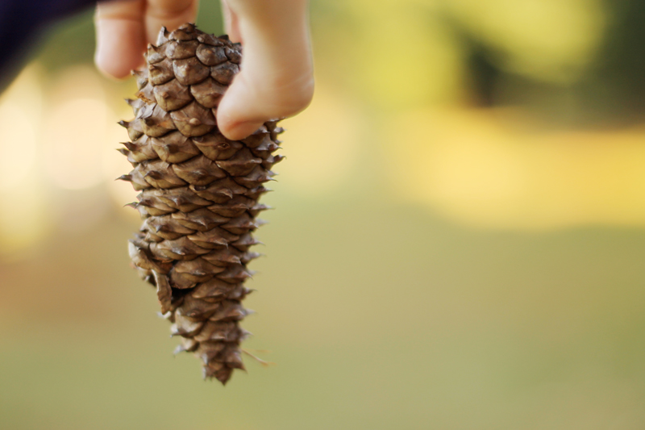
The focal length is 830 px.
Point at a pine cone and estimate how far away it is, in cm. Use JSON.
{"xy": [195, 194], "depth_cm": 26.2}
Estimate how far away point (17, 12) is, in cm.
32.5
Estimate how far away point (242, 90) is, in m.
0.240
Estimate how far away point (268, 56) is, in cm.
23.1
